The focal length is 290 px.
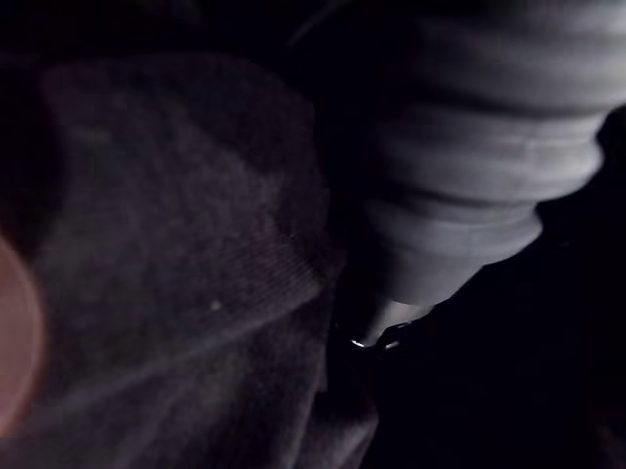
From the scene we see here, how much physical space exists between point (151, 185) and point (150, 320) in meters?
0.030

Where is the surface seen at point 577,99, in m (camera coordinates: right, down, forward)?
(0.067, -0.038, 0.076)

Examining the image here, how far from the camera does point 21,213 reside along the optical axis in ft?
0.227

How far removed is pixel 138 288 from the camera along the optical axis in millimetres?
65

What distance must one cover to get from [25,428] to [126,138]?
0.193 feet

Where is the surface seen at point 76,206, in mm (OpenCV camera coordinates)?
(-62, -10, 76)

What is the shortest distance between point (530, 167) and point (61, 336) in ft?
0.408

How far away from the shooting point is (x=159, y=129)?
0.226 feet

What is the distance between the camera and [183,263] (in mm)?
67

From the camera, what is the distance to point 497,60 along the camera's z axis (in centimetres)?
7.4

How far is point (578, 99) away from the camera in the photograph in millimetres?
76

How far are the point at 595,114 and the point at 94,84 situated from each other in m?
0.136

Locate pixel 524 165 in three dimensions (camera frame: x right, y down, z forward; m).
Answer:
(0.059, -0.023, 0.085)

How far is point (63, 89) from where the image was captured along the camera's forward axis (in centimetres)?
7.5

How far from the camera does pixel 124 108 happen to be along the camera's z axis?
7.7cm

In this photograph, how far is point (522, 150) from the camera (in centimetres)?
8.5

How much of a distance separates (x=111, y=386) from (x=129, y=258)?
0.027 metres
